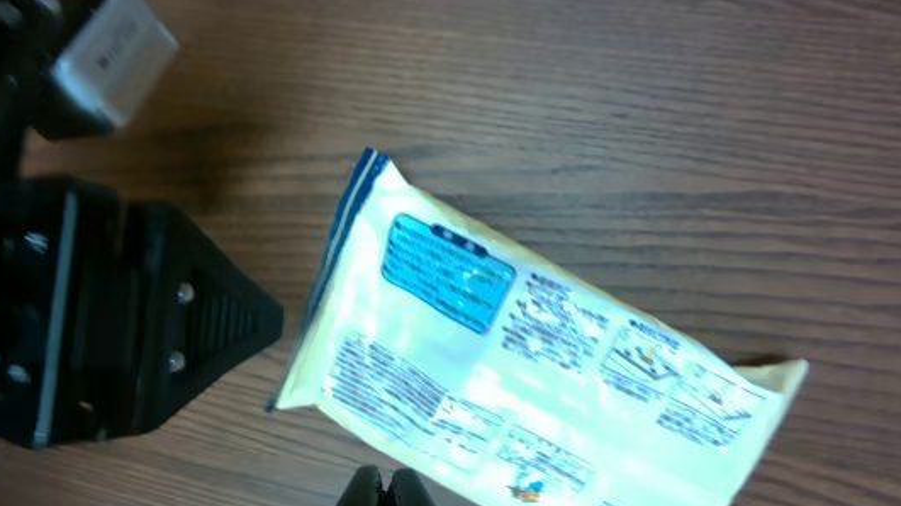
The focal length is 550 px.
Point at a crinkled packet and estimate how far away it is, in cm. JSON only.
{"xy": [518, 384], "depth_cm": 24.5}
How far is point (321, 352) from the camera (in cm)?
27.0
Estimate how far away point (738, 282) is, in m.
0.257
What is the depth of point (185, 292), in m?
0.171
